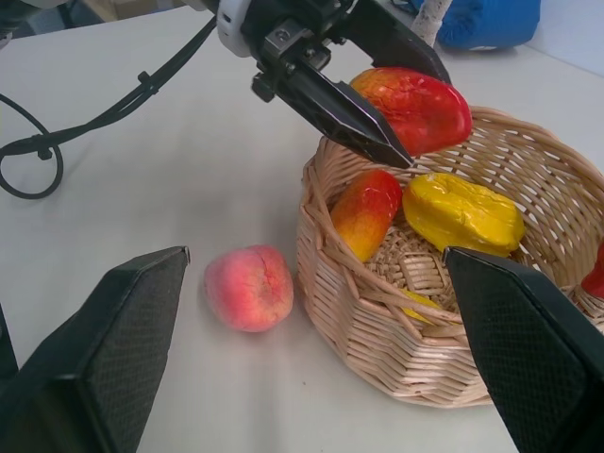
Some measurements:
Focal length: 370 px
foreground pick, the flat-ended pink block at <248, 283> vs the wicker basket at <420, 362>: the wicker basket
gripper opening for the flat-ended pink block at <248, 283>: 5.8 centimetres
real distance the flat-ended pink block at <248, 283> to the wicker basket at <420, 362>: 10.9 centimetres
